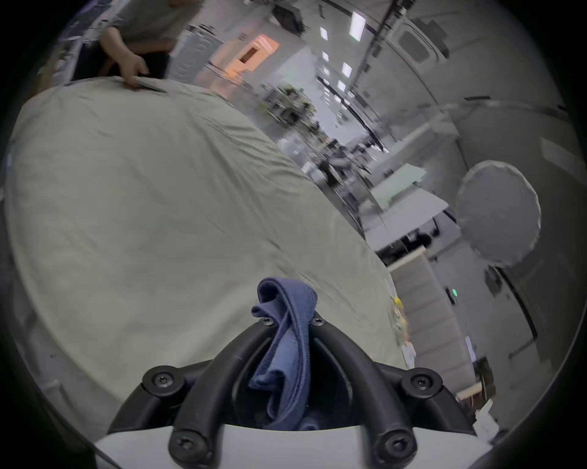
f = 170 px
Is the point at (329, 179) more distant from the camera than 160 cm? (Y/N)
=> Y
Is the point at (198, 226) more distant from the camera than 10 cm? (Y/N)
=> Y
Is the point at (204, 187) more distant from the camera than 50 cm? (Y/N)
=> N
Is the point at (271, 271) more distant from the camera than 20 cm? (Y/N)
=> Y
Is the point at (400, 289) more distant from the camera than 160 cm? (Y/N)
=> N
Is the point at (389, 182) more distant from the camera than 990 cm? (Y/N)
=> N
